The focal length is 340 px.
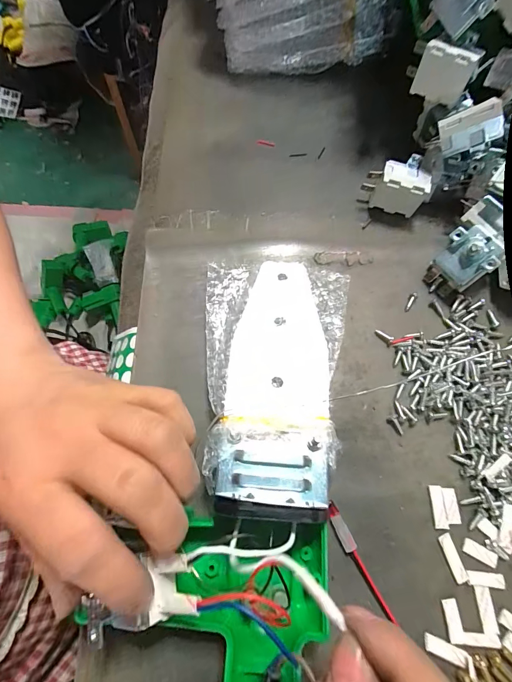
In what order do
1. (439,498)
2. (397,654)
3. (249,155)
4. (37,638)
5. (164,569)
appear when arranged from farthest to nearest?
(249,155) → (37,638) → (439,498) → (164,569) → (397,654)

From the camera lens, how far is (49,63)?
129.3cm

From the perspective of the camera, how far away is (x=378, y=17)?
29.8 centimetres

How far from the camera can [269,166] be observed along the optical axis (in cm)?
28.9

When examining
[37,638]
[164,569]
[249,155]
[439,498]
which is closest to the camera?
[164,569]

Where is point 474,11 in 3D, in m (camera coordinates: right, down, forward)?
(0.143, -0.216, 0.220)

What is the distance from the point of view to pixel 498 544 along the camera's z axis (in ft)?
0.61

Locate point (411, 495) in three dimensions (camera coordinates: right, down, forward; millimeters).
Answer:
(91, 91, 197)

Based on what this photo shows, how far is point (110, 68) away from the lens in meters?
0.90

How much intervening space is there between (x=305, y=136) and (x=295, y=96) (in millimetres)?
54

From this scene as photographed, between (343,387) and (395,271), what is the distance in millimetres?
102

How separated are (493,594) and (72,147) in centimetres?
174.2

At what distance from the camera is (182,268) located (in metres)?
0.24

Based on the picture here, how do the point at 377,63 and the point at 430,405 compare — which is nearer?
the point at 430,405

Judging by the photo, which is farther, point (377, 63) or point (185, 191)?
point (377, 63)

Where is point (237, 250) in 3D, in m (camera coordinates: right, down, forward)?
(-0.014, -0.068, 0.250)

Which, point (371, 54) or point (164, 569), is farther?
point (371, 54)

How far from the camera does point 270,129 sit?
300mm

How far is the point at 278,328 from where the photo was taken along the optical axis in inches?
8.40

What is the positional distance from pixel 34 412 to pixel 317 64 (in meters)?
0.38

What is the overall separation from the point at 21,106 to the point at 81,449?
70.46 inches

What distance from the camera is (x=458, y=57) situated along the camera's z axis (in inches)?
8.92

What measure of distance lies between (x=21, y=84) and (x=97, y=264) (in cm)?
99.0
